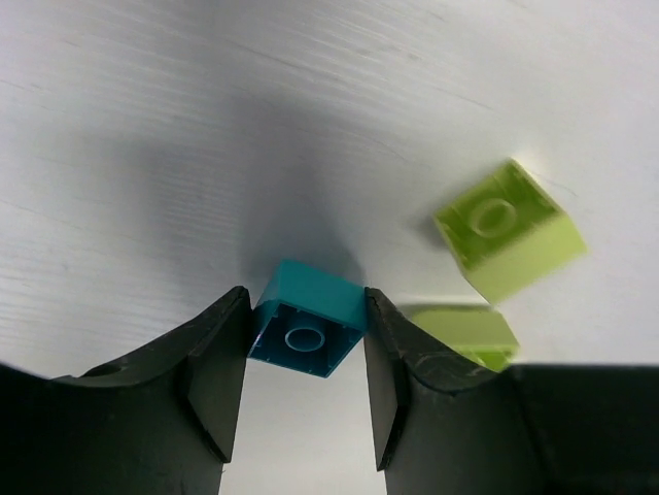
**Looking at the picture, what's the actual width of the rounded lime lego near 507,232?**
Just about 3.0 centimetres.

